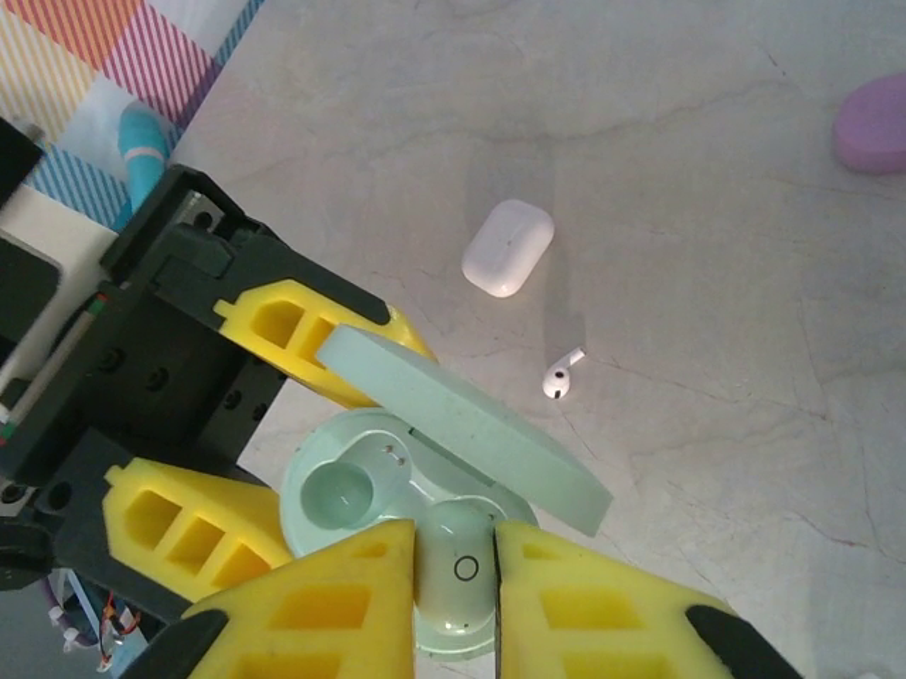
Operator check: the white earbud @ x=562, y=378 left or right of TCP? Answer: Right, judging by the image.
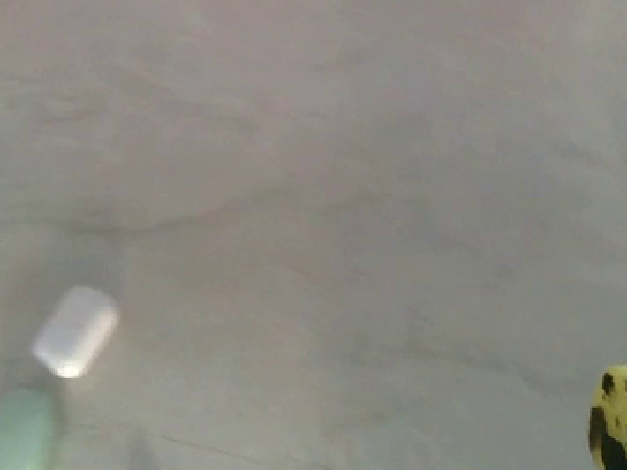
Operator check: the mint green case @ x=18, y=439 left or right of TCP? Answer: Left, judging by the image.
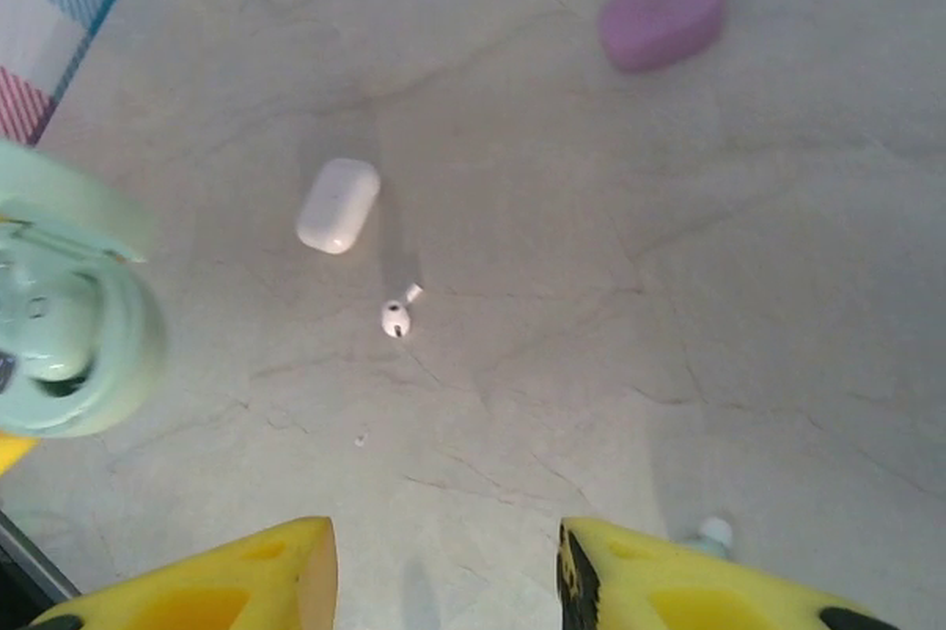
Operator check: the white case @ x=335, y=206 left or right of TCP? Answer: Left, judging by the image.
